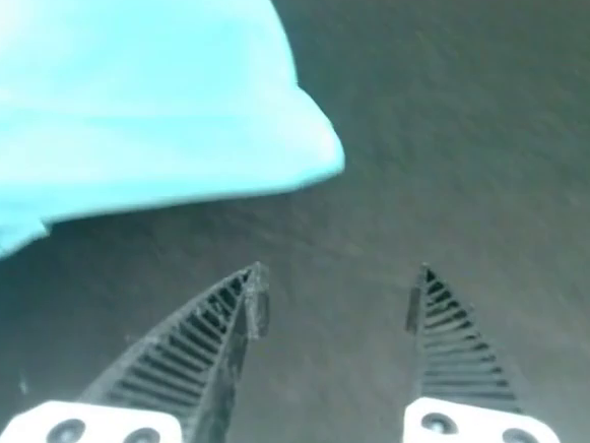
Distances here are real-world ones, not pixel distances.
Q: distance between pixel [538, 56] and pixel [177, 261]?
20.0 centimeters
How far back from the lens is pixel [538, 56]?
22.6 centimeters
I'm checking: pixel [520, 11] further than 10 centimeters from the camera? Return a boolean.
true
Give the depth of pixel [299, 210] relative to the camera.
21.8 centimeters
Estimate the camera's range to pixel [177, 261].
21.5 centimeters
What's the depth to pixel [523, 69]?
22.5 centimeters
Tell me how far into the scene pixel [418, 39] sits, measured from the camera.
22.3 centimeters
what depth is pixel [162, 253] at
21.4 centimeters
